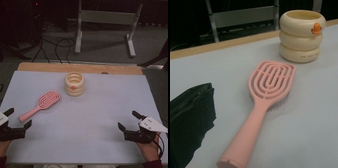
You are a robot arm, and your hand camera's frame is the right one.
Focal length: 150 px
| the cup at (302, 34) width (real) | 9.6 centimetres |
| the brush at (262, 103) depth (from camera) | 22.7 centimetres |
